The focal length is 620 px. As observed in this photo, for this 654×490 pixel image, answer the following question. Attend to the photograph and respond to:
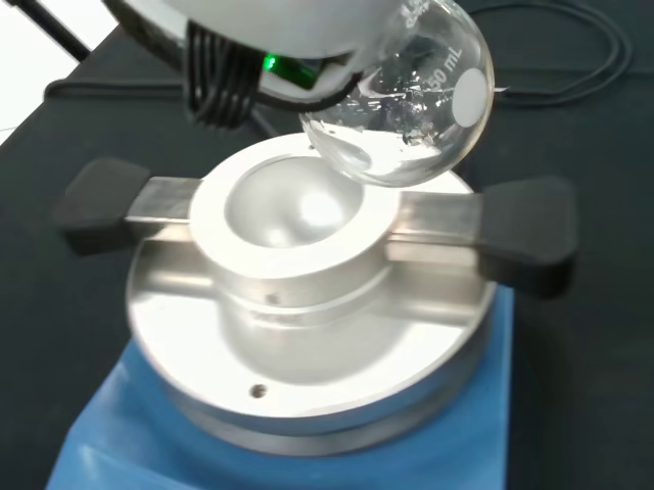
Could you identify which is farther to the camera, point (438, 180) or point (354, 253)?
point (438, 180)

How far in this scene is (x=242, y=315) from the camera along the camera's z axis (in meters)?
0.224

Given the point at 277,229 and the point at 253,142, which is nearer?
the point at 277,229

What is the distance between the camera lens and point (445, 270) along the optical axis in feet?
0.742

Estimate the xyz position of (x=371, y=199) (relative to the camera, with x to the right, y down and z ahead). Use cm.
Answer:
(1.5, -1.6, 22.0)

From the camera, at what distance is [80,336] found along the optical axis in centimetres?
35.0

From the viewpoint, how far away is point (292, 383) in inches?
8.06

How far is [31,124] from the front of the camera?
508 millimetres

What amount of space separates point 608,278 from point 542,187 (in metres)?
0.144

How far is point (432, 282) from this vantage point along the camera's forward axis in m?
0.227

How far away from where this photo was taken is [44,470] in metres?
0.297

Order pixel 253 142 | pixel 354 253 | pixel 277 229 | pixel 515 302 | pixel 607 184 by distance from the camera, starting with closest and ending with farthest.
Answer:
pixel 354 253 → pixel 277 229 → pixel 515 302 → pixel 607 184 → pixel 253 142

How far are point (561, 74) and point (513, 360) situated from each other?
25.7cm

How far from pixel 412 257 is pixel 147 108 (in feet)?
1.156

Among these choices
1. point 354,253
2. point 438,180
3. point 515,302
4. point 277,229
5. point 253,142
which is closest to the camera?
point 354,253

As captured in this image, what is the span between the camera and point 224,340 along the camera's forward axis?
22.0 cm

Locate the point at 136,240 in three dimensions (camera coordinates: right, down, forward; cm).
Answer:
(-7.6, -0.2, 24.6)

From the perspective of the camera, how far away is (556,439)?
0.910 feet

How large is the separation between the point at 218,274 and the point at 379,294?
58mm

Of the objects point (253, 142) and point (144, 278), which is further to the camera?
point (253, 142)

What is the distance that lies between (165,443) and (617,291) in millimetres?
237

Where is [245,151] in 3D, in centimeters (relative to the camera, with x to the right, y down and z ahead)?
(-3.3, -3.8, 24.8)

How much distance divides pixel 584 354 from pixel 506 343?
8.0cm
